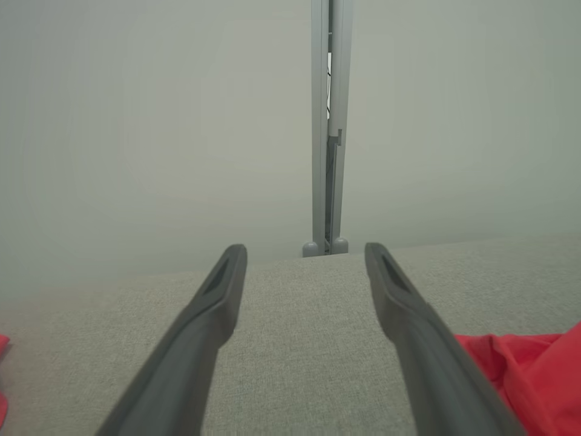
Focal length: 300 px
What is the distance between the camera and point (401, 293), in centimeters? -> approximately 7.9cm
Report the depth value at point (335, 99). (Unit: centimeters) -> approximately 61.3cm
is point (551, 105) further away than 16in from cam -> yes
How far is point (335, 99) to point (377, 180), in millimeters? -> approximately 206mm
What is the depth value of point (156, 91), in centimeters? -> approximately 57.3cm
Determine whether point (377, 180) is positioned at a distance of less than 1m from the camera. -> yes
